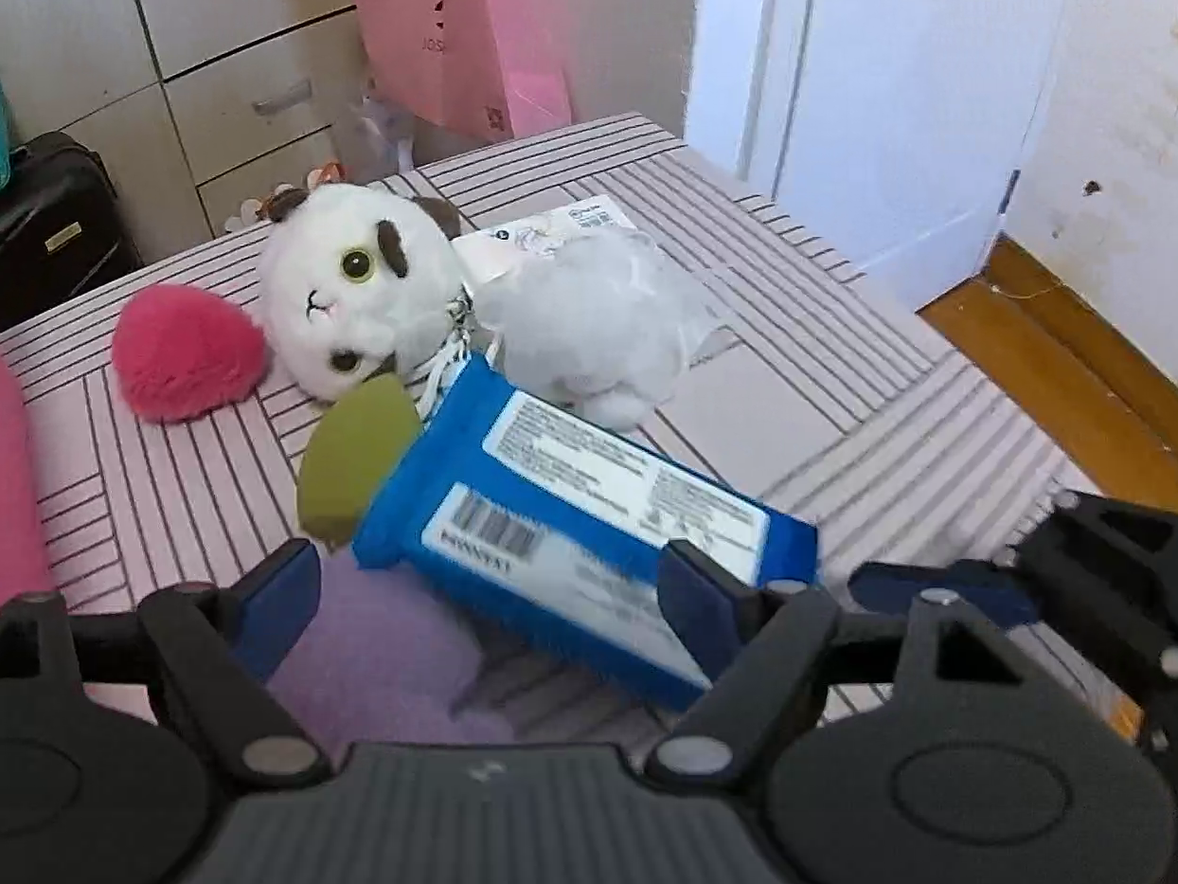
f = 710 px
[request] How far off is the red puff at (187, 351) from whoever took this picture? Tell me briefly.
[reply] About 0.25 m.
[request] Could you estimate how far the white cat at (363, 285) is from the camera? Tell me briefly.
[reply] Its depth is about 0.22 m.
[request] Jaw opening for the white cat at (363, 285)? Tell me briefly.
[reply] It measures about 0.07 m.
[request] Estimate how far from the lens the pack at (590, 532) is. Tell me briefly.
[reply] I'd say 0.19 m.
[request] How much distance lies between the purple plush at (382, 655) and the pack at (590, 532), point to point? Tell me briefly.
[reply] Close to 0.07 m.
